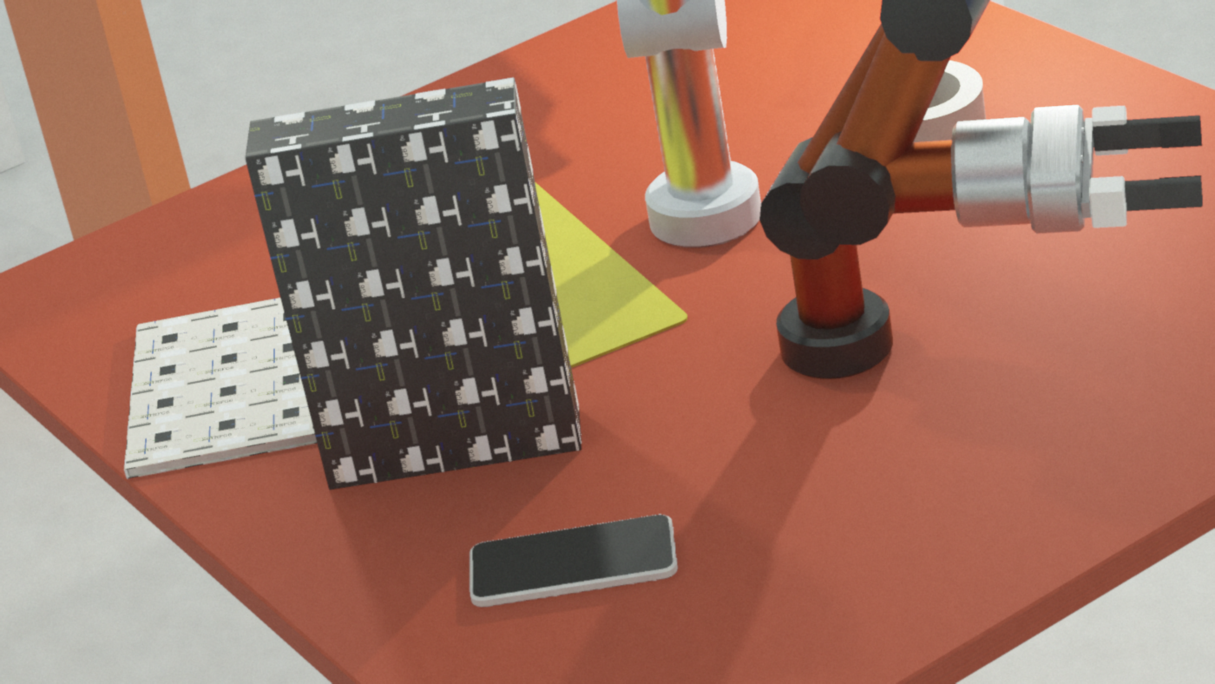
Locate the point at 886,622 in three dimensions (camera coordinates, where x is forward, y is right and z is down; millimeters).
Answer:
(1910, 183, 184)

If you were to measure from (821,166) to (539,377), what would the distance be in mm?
260

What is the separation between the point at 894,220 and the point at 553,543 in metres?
0.487

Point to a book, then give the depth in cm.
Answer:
(214, 390), 228.3 cm

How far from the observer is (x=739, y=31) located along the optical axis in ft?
8.873

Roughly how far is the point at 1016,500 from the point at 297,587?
507mm

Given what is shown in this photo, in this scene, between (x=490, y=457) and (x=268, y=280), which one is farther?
(x=268, y=280)

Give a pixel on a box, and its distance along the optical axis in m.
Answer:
[416,283], 2.064 m

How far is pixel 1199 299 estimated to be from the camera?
2185 millimetres

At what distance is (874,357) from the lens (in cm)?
216.7

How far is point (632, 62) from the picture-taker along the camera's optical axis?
8.812 feet

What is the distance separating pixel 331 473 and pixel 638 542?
26.0cm

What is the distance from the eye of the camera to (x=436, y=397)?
6.935 feet

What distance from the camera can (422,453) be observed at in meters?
2.138

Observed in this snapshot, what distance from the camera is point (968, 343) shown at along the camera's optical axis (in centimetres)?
218.4

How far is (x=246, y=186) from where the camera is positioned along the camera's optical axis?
102.19 inches

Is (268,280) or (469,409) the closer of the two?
(469,409)

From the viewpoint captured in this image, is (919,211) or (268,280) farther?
(268,280)

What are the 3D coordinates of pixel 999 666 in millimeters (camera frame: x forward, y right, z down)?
(3241, 436, 361)
